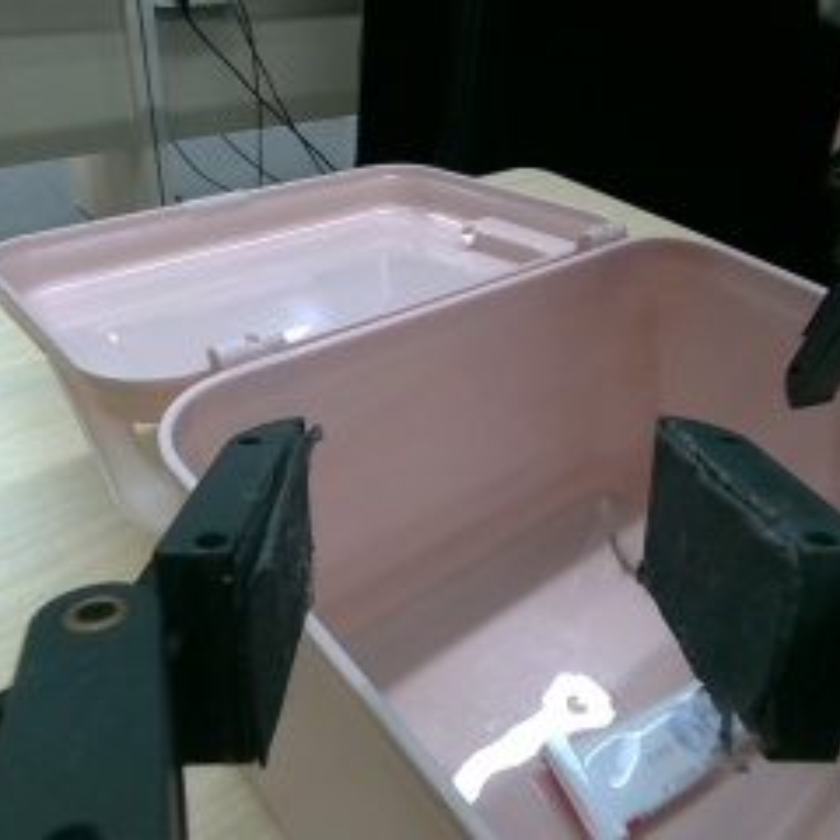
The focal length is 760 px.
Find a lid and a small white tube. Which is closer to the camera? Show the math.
Lid: at (166, 292), depth: about 30.7 cm
Small white tube: at (624, 764), depth: about 24.8 cm
Depths: 24.8 < 30.7
Closer to the camera: small white tube
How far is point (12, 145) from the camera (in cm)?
142.0
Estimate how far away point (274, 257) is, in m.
0.340
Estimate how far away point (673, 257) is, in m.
0.295
